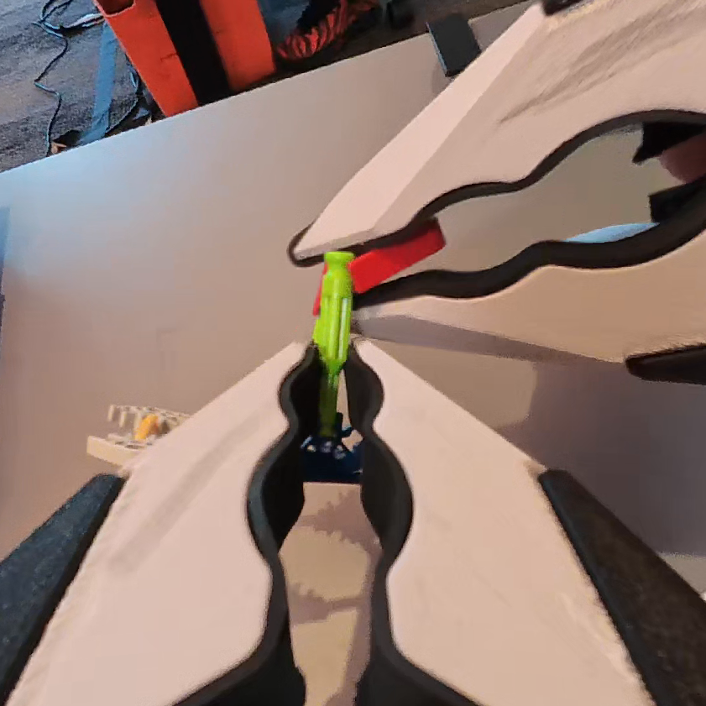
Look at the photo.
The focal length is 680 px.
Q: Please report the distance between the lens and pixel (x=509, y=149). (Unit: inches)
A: From where the picture was taken, pixel (x=509, y=149) is about 4.8 inches away.
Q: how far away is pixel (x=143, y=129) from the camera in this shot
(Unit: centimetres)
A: Pixel (x=143, y=129) sits 35.3 centimetres from the camera.
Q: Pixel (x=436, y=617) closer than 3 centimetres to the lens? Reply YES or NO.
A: NO
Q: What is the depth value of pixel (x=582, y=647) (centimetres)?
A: Looking through the camera, pixel (x=582, y=647) is about 6.8 centimetres away.
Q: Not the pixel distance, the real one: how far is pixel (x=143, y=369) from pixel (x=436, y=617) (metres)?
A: Pixel (x=143, y=369) and pixel (x=436, y=617) are 0.207 metres apart.
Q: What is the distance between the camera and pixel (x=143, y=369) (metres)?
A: In this image, the depth of pixel (x=143, y=369) is roughly 0.258 metres.
